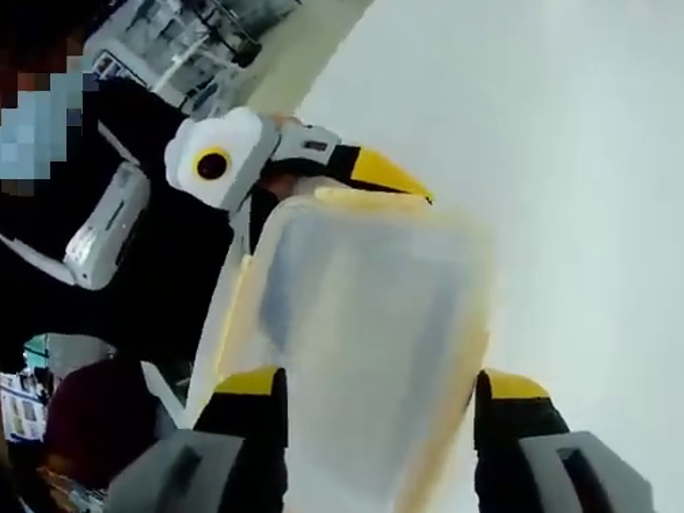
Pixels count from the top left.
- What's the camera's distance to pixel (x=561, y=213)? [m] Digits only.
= 0.153
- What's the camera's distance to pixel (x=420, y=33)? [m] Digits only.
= 0.292
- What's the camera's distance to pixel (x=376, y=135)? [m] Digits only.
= 0.258
